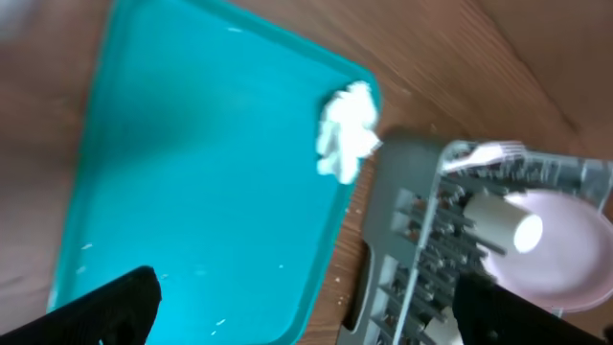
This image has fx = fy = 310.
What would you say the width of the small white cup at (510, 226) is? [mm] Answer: about 63 mm
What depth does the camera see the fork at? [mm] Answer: about 394 mm
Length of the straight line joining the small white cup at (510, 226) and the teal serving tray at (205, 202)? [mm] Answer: about 416 mm
